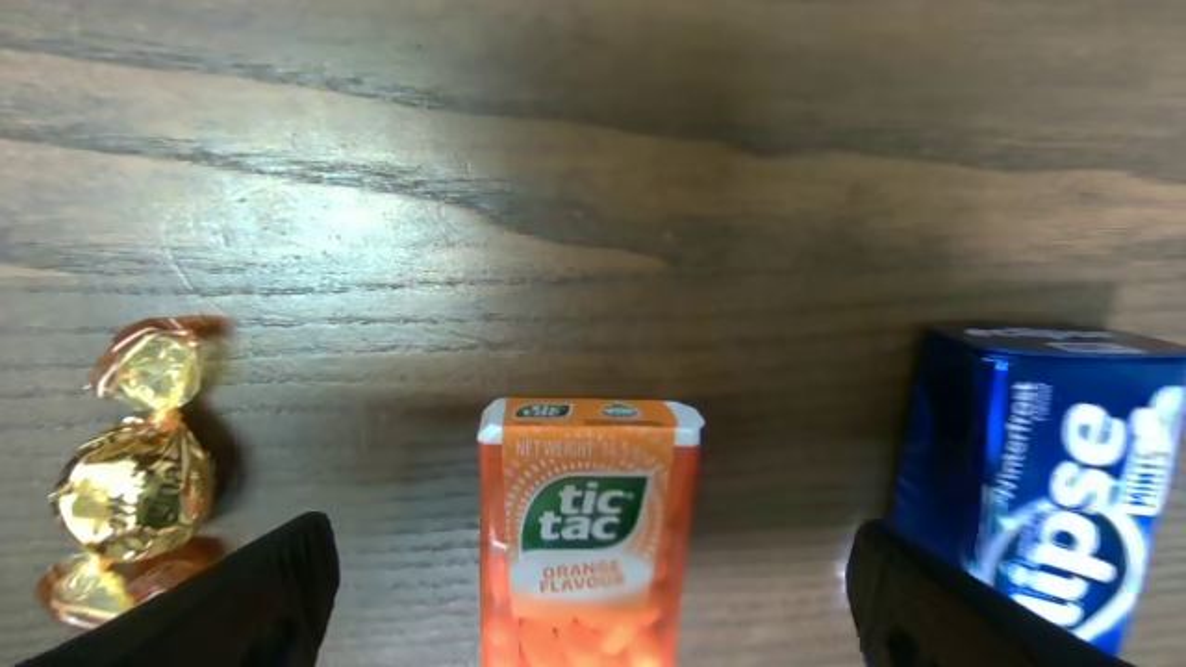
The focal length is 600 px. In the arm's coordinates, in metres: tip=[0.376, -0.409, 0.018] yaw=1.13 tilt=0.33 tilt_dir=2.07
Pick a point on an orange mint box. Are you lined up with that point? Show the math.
Orange mint box: pixel (593, 528)
Spot straight below the gripper: (578, 543)
Offset right in the picture ≈ 0.003 m
Offset up in the picture ≈ 0.003 m
Picture right, in the arm's axes = (cos(yaw), sin(yaw)) = (cos(1.13), sin(1.13)) = (0.427, 0.904)
Picture up, in the arm's axes = (-sin(yaw), cos(yaw)) = (-0.904, 0.427)
Move = offset right × picture right + offset up × picture up = 0.003 × (0.427, 0.904) + 0.003 × (-0.904, 0.427) = (-0.001, 0.004) m
Target = tip + move = (0.376, -0.409) + (-0.001, 0.004) = (0.375, -0.405) m
Distance to move = √((-0.001)² + 0.004²) = 0.004 m
Lined up (within 0.02 m)? 0.004 < 0.02, so yes
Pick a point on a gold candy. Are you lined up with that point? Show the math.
Gold candy: pixel (138, 471)
Spot straight below the gripper: (578, 543)
Offset right in the picture ≈ -0.074 m
Offset up in the picture ≈ 0.012 m
Picture right, in the arm's axes = (cos(yaw), sin(yaw)) = (cos(1.13), sin(1.13)) = (0.427, 0.904)
Picture up, in the arm's axes = (-sin(yaw), cos(yaw)) = (-0.904, 0.427)
Move = offset right × picture right + offset up × picture up = -0.074 × (0.427, 0.904) + 0.012 × (-0.904, 0.427) = (-0.042, -0.062) m
Target = tip + move = (0.376, -0.409) + (-0.042, -0.062) = (0.334, -0.471) m
Distance to move = √((-0.042)² + (-0.062)²) = 0.075 m
Lined up (within 0.02 m)? 0.075 ≥ 0.02, so no
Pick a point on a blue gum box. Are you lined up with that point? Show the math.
Blue gum box: pixel (1038, 484)
Spot straight below the gripper: (578, 543)
Offset right in the picture ≈ 0.077 m
Offset up in the picture ≈ 0.010 m
Picture right, in the arm's axes = (cos(yaw), sin(yaw)) = (cos(1.13), sin(1.13)) = (0.427, 0.904)
Picture up, in the arm's axes = (-sin(yaw), cos(yaw)) = (-0.904, 0.427)
Move = offset right × picture right + offset up × picture up = 0.077 × (0.427, 0.904) + 0.010 × (-0.904, 0.427) = (0.024, 0.074) m
Target = tip + move = (0.376, -0.409) + (0.024, 0.074) = (0.400, -0.335) m
Distance to move = √(0.024² + 0.074²) = 0.078 m
Lined up (within 0.02 m)? 0.078 ≥ 0.02, so no
